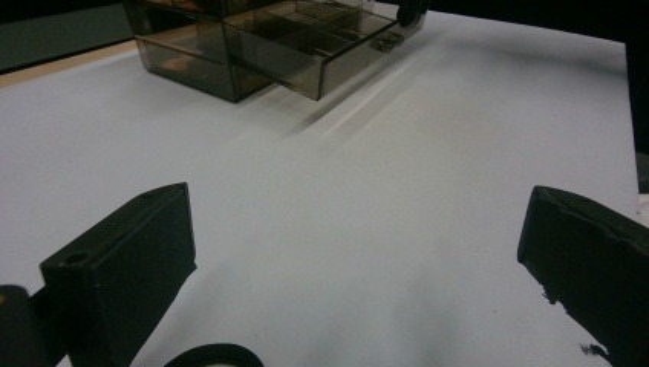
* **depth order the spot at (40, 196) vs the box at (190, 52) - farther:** box at (190, 52)
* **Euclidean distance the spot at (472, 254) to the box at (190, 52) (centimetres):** 27.0
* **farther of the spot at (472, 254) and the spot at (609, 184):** spot at (609, 184)
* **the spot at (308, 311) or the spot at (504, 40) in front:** spot at (308, 311)
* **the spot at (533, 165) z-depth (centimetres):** 23.5
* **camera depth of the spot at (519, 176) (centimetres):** 22.5
